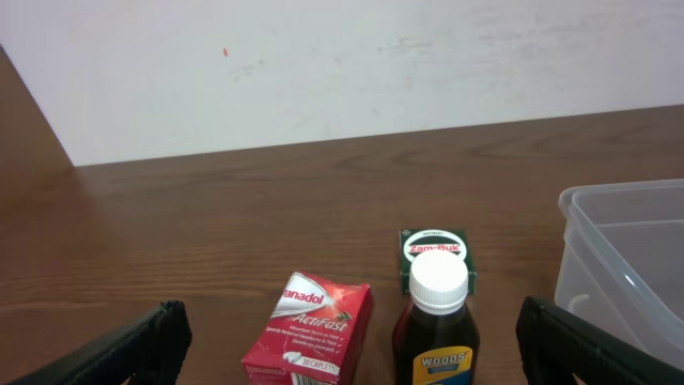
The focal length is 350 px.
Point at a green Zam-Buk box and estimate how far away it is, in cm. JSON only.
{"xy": [419, 240], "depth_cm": 32.9}
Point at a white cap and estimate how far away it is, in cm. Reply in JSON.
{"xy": [438, 278], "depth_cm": 17.7}
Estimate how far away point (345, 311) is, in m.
0.26
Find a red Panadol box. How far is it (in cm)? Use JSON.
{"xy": [305, 351], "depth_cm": 23.5}
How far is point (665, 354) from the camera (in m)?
0.17
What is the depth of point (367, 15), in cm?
51.0
